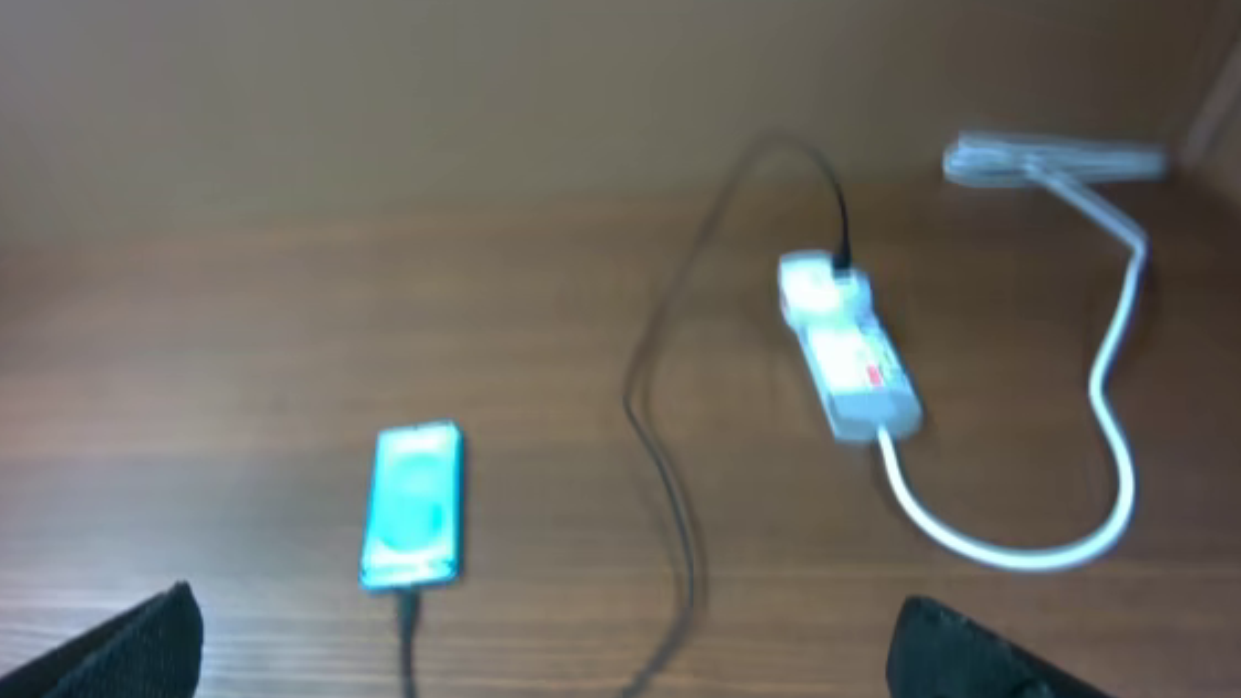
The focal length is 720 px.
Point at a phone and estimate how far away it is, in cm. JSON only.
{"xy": [416, 476], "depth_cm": 56.0}
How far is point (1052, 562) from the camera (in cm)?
45.1
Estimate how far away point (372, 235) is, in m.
0.855
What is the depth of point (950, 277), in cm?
66.7
